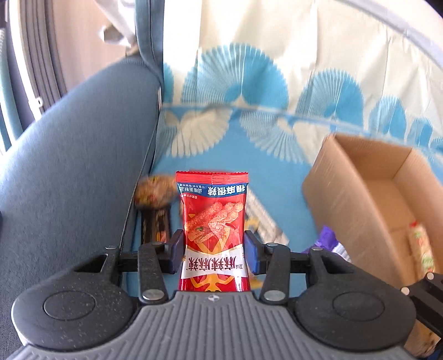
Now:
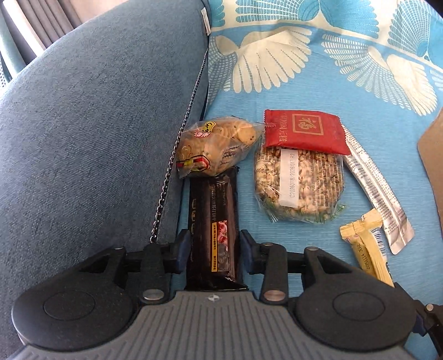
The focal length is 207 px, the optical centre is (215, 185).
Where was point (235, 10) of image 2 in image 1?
[181, 92]
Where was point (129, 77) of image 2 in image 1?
[118, 147]
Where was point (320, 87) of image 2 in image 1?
[231, 152]
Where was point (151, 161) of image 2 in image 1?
[124, 195]
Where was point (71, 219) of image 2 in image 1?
[95, 213]
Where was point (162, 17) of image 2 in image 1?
[133, 100]
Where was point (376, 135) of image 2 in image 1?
[267, 183]
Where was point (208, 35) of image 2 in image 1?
[159, 110]
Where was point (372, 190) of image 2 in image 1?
[256, 216]
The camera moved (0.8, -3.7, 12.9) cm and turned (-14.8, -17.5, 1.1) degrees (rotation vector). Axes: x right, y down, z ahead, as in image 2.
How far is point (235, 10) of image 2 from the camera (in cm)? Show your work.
Match in image 1: (181, 92)
Lens distortion: too large to triangulate
Depth by eye ~ 23.7 cm
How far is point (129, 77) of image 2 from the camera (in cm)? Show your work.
Match in image 1: (118, 147)
Lens distortion: too large to triangulate
Depth by eye ~ 11.8 cm
